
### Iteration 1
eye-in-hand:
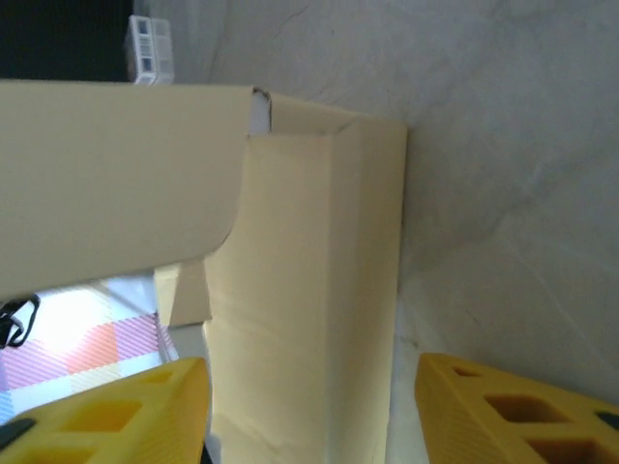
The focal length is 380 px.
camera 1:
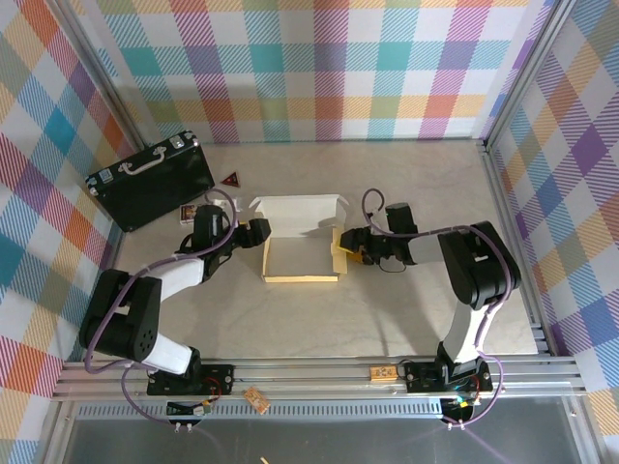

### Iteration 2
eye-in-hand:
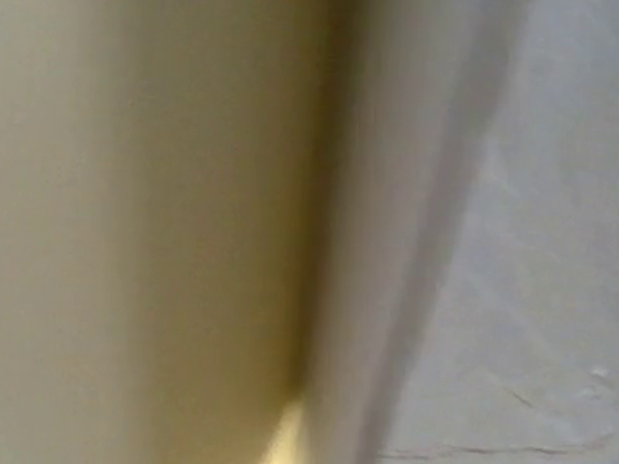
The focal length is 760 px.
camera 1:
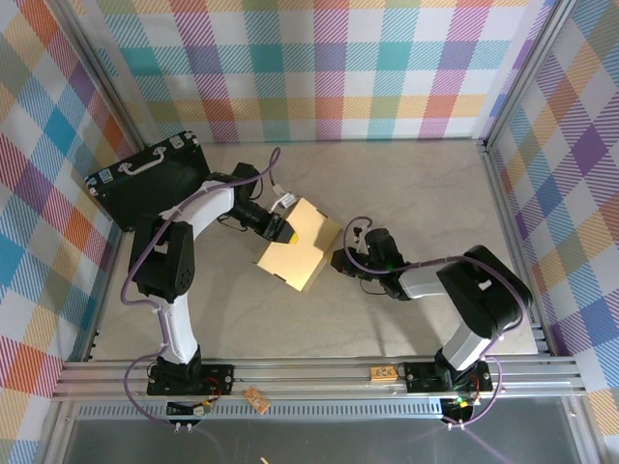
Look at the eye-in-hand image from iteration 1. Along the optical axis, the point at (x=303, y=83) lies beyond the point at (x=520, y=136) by 7cm.
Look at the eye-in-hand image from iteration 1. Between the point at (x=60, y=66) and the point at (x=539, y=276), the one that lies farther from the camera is the point at (x=60, y=66).

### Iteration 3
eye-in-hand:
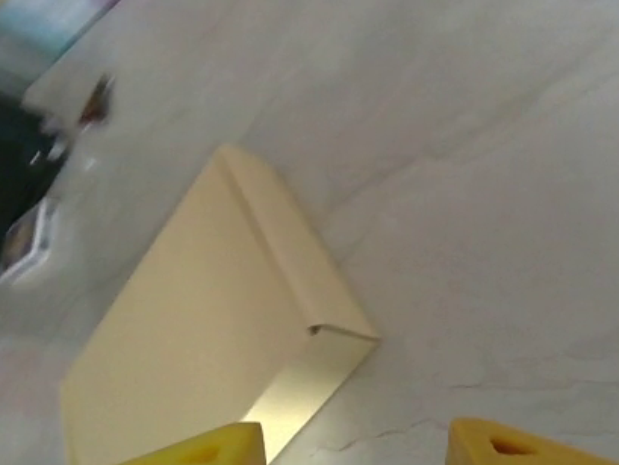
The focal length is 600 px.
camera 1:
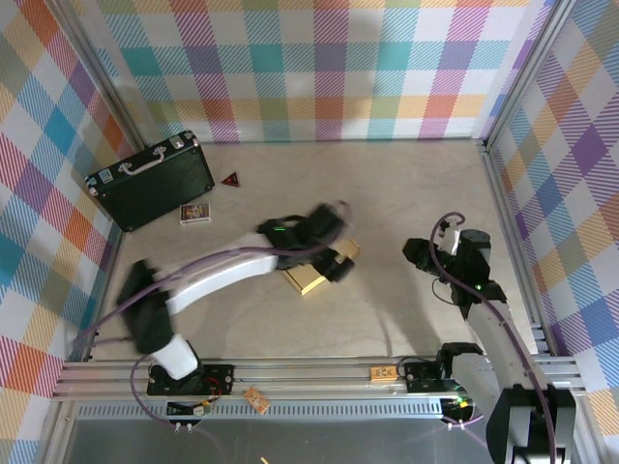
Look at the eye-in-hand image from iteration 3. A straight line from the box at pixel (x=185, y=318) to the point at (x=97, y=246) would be 25cm long.
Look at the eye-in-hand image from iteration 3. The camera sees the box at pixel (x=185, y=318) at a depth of 31cm.
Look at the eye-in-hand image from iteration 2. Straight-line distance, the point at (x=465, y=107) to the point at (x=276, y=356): 7cm.
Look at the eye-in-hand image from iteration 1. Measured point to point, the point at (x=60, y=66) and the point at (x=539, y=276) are 55cm apart.
